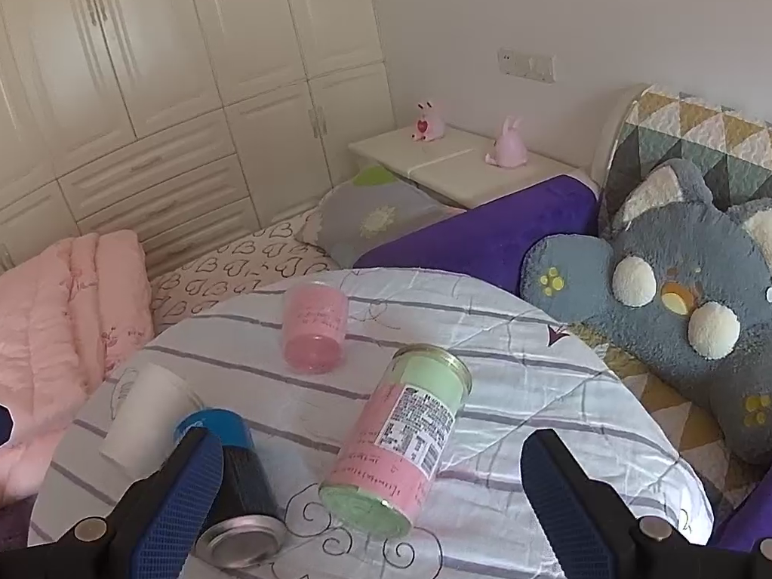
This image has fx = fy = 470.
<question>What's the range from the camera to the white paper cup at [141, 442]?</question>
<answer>roughly 35.1 centimetres</answer>
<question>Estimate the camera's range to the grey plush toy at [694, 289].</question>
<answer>roughly 64.4 centimetres</answer>
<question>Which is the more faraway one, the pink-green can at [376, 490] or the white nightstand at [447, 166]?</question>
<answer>the white nightstand</answer>
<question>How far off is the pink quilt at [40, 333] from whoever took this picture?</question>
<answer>roughly 95.3 centimetres</answer>
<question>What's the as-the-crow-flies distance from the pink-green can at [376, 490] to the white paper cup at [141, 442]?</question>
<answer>roughly 21.5 centimetres</answer>
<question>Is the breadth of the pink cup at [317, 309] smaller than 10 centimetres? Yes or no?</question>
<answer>yes</answer>
